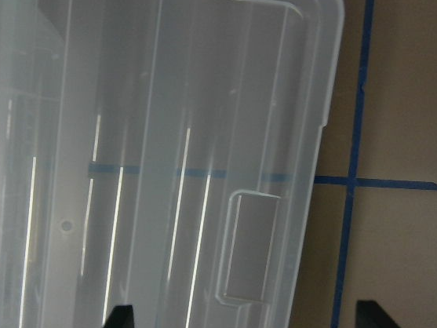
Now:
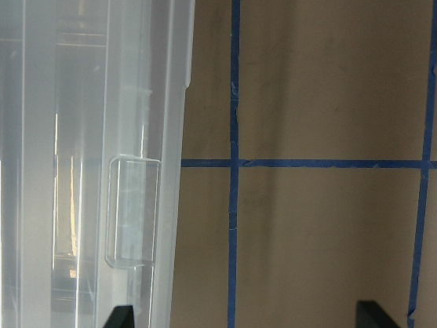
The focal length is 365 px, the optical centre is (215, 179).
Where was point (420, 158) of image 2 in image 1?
[346, 175]
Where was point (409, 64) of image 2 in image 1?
[337, 80]
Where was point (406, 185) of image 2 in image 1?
[331, 201]
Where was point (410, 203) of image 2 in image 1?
[335, 220]
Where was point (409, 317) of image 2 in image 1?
out of view
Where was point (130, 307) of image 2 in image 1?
on the gripper
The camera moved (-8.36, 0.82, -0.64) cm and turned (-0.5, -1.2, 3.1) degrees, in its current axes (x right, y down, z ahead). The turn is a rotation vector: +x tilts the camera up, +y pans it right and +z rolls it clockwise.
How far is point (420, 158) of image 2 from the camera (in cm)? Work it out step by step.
In image 1: (346, 175)
Lens distortion: small
Corrected for the turn = (346, 175) rotated by (0.5, 1.2, -3.1) degrees = (354, 164)
Parallax in x = 354 − 420 = -66 px
Pixels from centre = 354 − 215 = 139 px
Depth = (focal length × move right − pixels from centre × move ahead) / parallax = (365 × (-8.36) − 139 × (-0.64)) / (-66) = (-3051.4 − (-88.96)) / (-66) = -2962.44 / (-66) = 44.9 cm
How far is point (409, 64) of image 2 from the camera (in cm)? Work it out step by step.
In image 1: (337, 80)
Lens distortion: small
Corrected for the turn = (337, 80) rotated by (0.5, 1.2, -3.1) degrees = (340, 69)
Parallax in x = 340 − 409 = -69 px
Pixels from centre = 340 − 215 = 125 px
Depth = (focal length × move right − pixels from centre × move ahead) / parallax = (365 × (-8.36) − 125 × (-0.64)) / (-69) = (-3051.4 − (-80)) / (-69) = -2971.4 / (-69) = 43.1 cm
